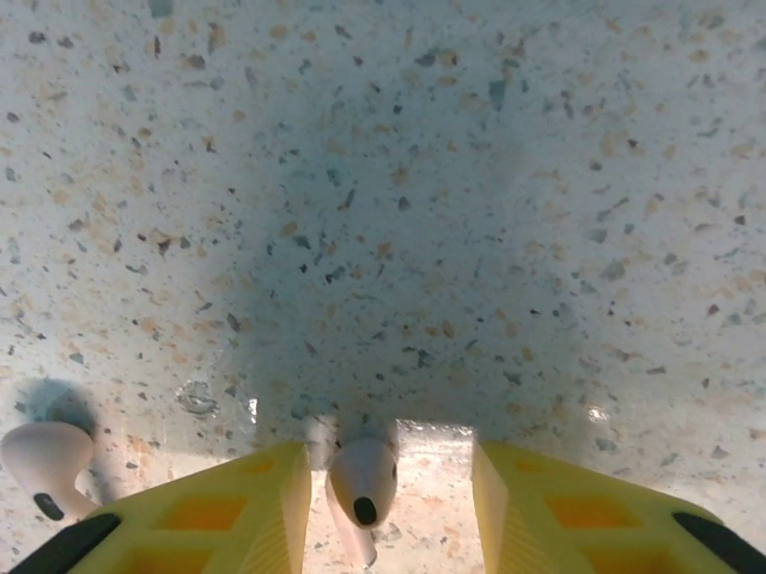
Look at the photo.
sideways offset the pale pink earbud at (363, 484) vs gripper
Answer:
Left by 0.005 m.
